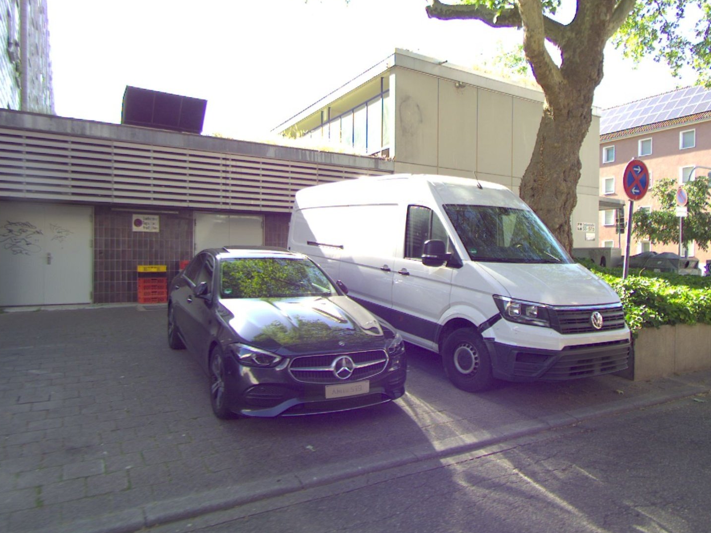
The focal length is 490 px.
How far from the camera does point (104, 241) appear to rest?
11445 mm

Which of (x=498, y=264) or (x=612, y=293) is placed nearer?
(x=498, y=264)

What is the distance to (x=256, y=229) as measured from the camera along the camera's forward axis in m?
13.3

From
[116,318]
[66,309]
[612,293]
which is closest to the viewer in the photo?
[612,293]

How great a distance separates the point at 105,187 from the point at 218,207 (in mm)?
2725

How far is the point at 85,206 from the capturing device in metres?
11.2

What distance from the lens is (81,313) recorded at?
9.40 m

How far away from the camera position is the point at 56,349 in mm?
6593

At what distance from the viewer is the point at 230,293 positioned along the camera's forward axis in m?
6.20

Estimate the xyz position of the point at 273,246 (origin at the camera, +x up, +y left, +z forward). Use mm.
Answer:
(551, 2280, 13582)

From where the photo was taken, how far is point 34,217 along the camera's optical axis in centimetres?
1071

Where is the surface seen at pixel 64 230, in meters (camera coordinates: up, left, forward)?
(0.78, 6.60, 10.99)

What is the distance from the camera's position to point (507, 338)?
4.95 metres

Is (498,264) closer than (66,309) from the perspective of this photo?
Yes

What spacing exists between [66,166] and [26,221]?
161 cm

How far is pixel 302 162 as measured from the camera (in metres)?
13.0

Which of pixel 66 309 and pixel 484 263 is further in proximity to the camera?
pixel 66 309

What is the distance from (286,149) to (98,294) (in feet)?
18.6

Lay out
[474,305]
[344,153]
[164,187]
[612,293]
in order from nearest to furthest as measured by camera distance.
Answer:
[474,305] < [612,293] < [164,187] < [344,153]

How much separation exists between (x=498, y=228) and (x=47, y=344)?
670 centimetres

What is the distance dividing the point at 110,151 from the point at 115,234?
1852 mm

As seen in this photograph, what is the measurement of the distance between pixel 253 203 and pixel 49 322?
5.87 metres

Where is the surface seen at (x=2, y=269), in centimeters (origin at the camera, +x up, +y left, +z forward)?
(-6, 761, 1043)
